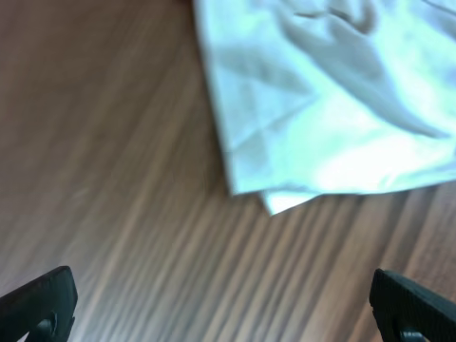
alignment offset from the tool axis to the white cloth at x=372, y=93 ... 0.069 meters right and 0.043 meters up.
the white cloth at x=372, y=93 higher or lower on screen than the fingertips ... Higher.
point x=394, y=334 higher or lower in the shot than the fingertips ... Lower.
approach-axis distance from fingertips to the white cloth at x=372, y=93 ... 0.079 meters.
